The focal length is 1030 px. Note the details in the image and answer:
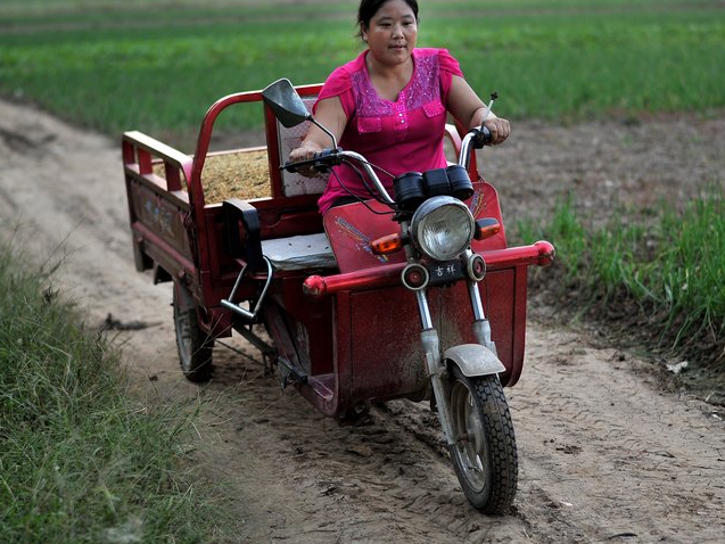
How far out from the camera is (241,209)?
179 inches

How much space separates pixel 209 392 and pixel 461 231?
2165mm

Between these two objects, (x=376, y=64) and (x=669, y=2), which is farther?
(x=669, y=2)

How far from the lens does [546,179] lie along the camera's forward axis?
10.1 metres

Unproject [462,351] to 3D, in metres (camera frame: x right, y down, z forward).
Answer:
(0.38, 0.30, 3.88)

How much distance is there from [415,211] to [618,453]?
1520 millimetres

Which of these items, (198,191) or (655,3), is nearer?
(198,191)

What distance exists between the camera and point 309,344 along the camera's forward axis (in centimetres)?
461

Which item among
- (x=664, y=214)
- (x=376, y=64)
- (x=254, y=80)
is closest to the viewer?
(x=376, y=64)

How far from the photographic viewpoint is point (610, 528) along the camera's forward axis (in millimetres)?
3806

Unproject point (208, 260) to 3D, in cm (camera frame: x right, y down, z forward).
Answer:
(-72, -6, 487)

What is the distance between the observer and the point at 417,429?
484 cm

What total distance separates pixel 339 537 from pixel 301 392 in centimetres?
101

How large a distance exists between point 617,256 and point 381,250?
2.96 meters

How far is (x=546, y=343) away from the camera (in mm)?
6002

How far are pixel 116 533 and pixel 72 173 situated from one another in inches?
369

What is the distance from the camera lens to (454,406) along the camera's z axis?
404 cm

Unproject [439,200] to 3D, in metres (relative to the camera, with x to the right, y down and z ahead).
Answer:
(0.28, -0.26, 3.75)

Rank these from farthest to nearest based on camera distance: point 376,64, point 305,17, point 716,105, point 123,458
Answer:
point 305,17 > point 716,105 > point 376,64 > point 123,458

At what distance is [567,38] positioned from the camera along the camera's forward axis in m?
27.8

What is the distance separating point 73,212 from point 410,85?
6298 millimetres

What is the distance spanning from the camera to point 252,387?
5533 millimetres

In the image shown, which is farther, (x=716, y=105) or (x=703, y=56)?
(x=703, y=56)
